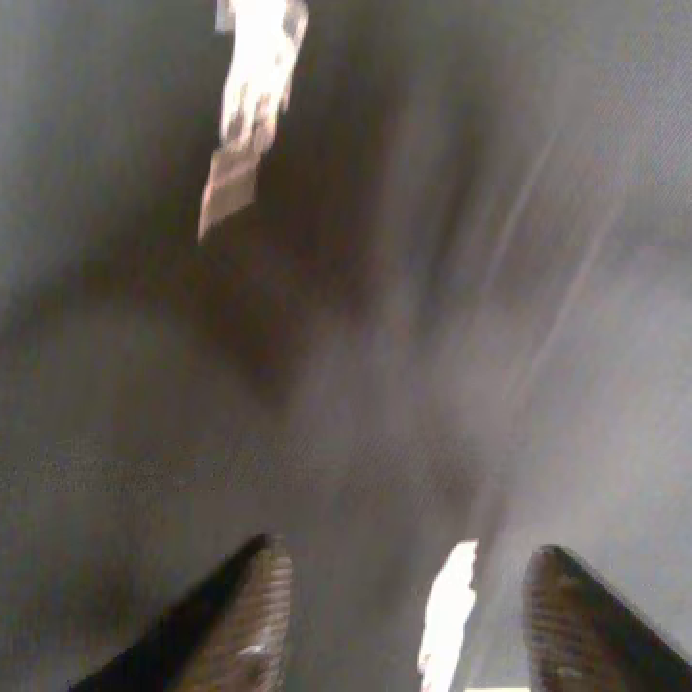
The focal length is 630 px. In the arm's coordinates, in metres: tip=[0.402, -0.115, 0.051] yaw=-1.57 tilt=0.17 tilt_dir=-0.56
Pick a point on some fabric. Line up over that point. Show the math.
Fabric: at (598, 310)
Where the gripper would land: (385, 414)
Offset right in the image ~ 0.050 m
Offset up in the image ~ 0.025 m
Image right, in the arm's axes = (cos(yaw), sin(yaw)) = (cos(-1.57), sin(-1.57)) = (0.001, -1.000)
Image up, in the arm's axes = (-sin(yaw), cos(yaw)) = (1.000, 0.001)
Move = offset right * image right + offset up * image up = 0.050 * (0.001, -1.000) + 0.025 * (1.000, 0.001) = (0.025, -0.050) m
Goal = tip + move = (0.402, -0.115) + (0.025, -0.050) = (0.427, -0.165) m
Length of the move = sqrt(0.025**2 + (-0.050)**2) = 0.056 m
Lined up before moving (within 0.02 m)? 0.056 >= 0.02, so no
